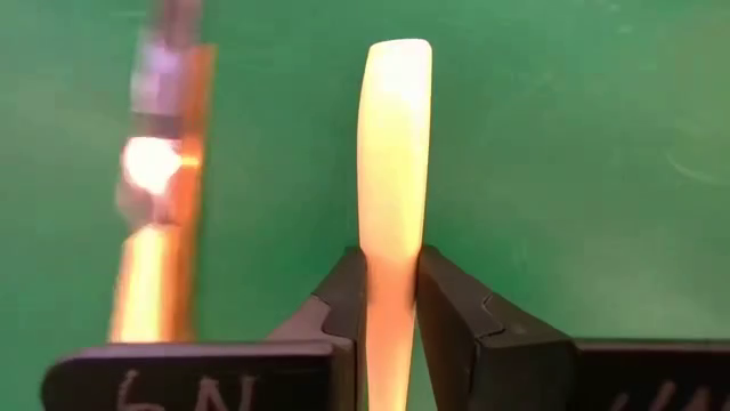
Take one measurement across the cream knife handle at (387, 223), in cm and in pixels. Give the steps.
True size ≈ 1.9 cm
Endpoints: (358, 223), (423, 225)
Apparent size = √((423 - 358)² + (225 - 223)²) = 65 px
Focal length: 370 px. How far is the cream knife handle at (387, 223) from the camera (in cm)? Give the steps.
Depth = focal length × true size / apparent size = 370 × 1.9 / 65 = 10.8 cm
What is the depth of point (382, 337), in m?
0.10
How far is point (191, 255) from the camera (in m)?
0.13
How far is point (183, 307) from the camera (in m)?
0.13
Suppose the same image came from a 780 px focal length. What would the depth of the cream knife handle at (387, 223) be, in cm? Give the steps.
Depth = focal length × true size / apparent size = 780 × 1.9 / 65 = 22.8 cm
